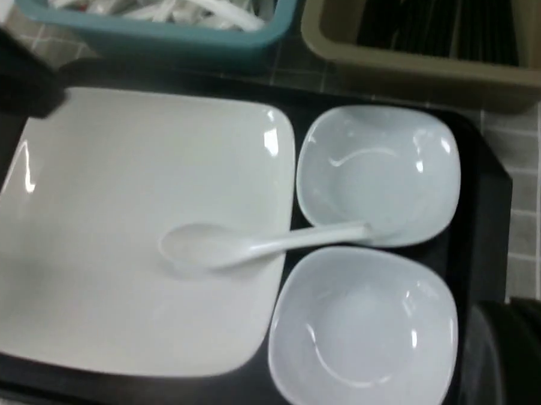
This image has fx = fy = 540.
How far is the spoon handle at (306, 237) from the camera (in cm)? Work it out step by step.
Actual size ≈ 9.5 cm
Opposite edges: (251, 246), (369, 228)
Size in the image = √((369 − 251)² + (246 − 228)²) = 119 px
Depth = focal length × actual size / size in the image = 540 × 9.5 / 119 = 43.1 cm
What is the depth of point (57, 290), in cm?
42.5
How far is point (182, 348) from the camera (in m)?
0.401
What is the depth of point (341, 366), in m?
0.394
